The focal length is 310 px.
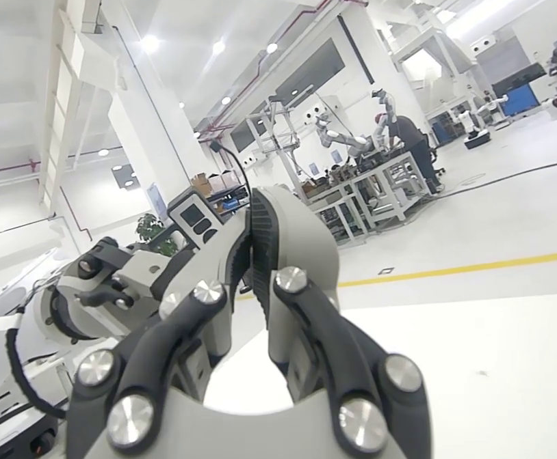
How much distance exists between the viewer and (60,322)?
0.706 ft

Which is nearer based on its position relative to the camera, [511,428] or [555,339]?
[511,428]

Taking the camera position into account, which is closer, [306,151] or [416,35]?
[306,151]

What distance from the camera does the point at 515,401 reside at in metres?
0.35

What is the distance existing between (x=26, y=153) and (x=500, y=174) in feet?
25.09

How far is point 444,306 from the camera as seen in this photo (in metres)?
0.58

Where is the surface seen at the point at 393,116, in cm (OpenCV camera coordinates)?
(161.3, -163.6, 439.6)

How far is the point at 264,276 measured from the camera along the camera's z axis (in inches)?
4.34

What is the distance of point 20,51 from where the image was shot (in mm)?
3333

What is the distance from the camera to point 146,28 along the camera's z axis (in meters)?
3.75

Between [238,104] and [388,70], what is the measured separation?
3.02 m

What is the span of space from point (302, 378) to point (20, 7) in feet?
15.27

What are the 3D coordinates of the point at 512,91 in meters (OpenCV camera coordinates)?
(4.196, -2.544, 5.819)

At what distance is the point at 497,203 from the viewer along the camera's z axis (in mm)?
3265

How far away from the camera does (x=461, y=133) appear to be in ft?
20.23

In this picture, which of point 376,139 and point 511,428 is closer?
point 511,428

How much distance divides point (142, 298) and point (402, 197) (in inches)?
172.88

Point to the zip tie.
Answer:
[243,171]
